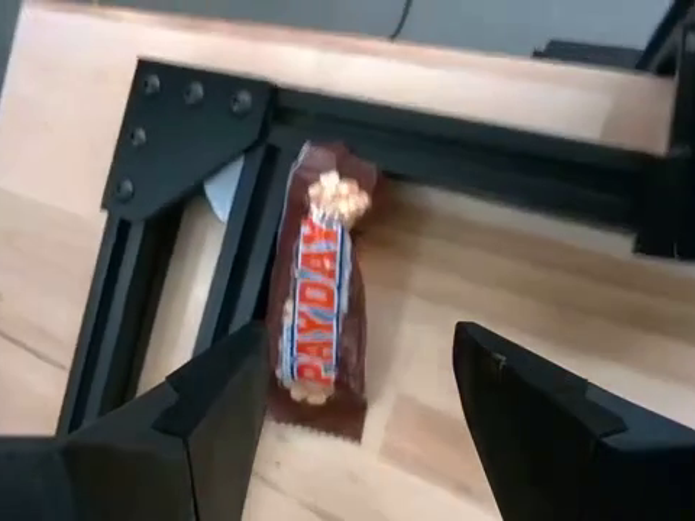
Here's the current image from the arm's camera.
range to the brown Payday candy bar located at (322,295):
13.8 cm
the surface at (548,468) camera distance:
7.1 cm
the brown Payday candy bar located at (322,295) → the surface at (488,89) length:
8.4 cm
the surface at (206,103) observed depth:
16.2 cm
greater camera distance (the surface at (394,301), the surface at (180,332)):
the surface at (180,332)
the surface at (501,201) camera distance:
14.9 cm
the surface at (488,89) compared to the surface at (643,155), nearer:
the surface at (643,155)
